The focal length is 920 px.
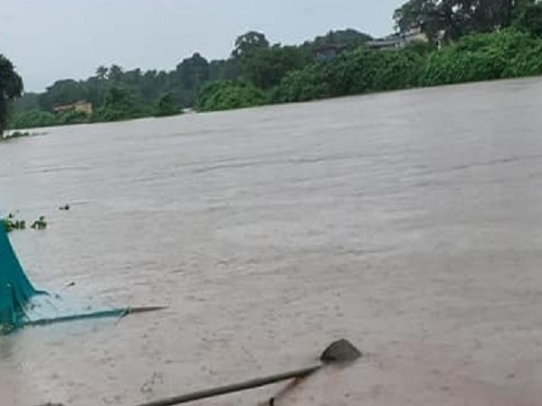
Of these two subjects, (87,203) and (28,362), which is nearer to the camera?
(28,362)

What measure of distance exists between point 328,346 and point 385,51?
179ft

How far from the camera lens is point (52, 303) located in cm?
721

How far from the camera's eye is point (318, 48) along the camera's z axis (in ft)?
247

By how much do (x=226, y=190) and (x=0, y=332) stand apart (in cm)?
819

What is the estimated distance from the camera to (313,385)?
4.86 m

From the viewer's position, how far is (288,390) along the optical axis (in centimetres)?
481

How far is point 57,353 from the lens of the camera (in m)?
5.91

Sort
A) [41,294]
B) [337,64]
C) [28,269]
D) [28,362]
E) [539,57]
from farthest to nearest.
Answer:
1. [337,64]
2. [539,57]
3. [28,269]
4. [41,294]
5. [28,362]

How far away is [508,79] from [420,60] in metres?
9.33

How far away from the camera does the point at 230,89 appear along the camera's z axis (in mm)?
64720

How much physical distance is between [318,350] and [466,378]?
1019mm

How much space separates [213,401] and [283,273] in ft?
9.95

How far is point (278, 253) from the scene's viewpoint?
854cm

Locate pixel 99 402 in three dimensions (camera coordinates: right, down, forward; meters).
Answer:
(-0.92, 1.08, 4.92)

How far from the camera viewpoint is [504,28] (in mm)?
54209

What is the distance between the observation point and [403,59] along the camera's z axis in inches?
2197

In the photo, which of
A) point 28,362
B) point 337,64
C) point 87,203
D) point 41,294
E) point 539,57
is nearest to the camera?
point 28,362

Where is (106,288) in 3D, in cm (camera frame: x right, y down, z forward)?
(-142, 74, 786)

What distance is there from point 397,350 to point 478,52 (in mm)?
46982

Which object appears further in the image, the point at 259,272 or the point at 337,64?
the point at 337,64

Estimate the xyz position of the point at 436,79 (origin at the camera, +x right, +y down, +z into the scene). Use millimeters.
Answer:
(9304, -6985, 52512)

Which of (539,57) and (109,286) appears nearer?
(109,286)
